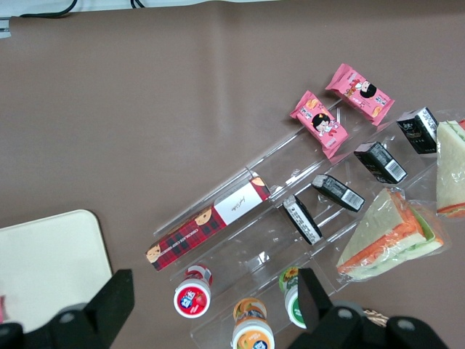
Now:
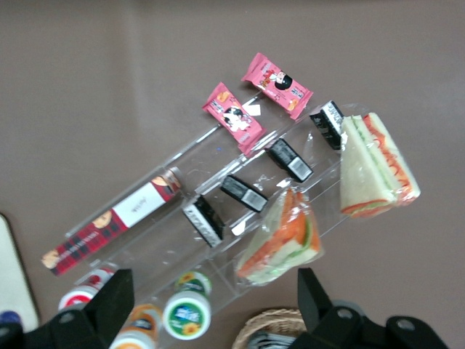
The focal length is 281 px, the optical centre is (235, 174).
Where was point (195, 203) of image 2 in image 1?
[296, 201]
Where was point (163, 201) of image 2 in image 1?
[261, 201]
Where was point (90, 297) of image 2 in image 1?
[202, 288]
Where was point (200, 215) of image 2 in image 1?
[302, 213]
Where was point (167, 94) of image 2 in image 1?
[250, 102]
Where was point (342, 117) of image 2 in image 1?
[436, 122]
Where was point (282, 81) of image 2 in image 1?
[367, 89]
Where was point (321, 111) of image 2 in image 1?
[416, 117]
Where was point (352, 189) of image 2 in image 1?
[456, 189]
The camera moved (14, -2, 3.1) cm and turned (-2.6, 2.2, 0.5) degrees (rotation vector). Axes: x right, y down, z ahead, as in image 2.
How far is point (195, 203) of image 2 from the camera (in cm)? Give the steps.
In image 1: (296, 201)
Lens distortion: small
Corrected for the turn = (296, 201) rotated by (2.6, -2.2, -0.5) degrees = (285, 188)
Parallax in x = 285 − 195 = 90 px
Pixels from centre = 285 − 235 = 50 px
Depth = (focal length × move right − pixels from centre × move ahead) / parallax = (281 × 14 − 50 × 3.1) / 90 = (3934 − 155) / 90 = 3779 / 90 = 42.0 cm
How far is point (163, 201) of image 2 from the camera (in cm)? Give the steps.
In image 1: (261, 201)
Lens distortion: small
Corrected for the turn = (261, 201) rotated by (2.6, -2.2, -0.5) degrees = (250, 188)
Parallax in x = 250 − 163 = 87 px
Pixels from centre = 250 − 235 = 15 px
Depth = (focal length × move right − pixels from centre × move ahead) / parallax = (281 × 14 − 15 × 3.1) / 87 = (3934 − 46.5) / 87 = 3887.5 / 87 = 44.7 cm
